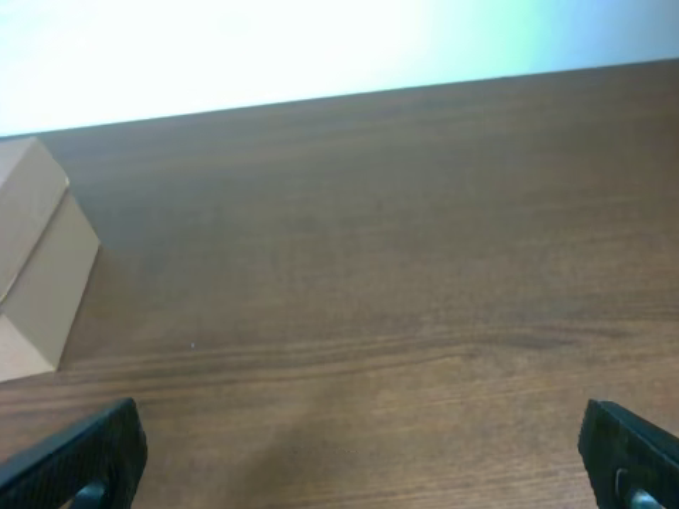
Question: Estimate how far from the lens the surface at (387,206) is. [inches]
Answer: 15.8 inches.

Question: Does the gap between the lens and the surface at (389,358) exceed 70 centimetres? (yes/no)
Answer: No.

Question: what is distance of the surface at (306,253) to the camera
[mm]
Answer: 367 millimetres.

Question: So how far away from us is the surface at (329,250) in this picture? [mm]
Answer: 367 millimetres.

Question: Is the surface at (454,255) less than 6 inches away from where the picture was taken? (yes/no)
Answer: No.

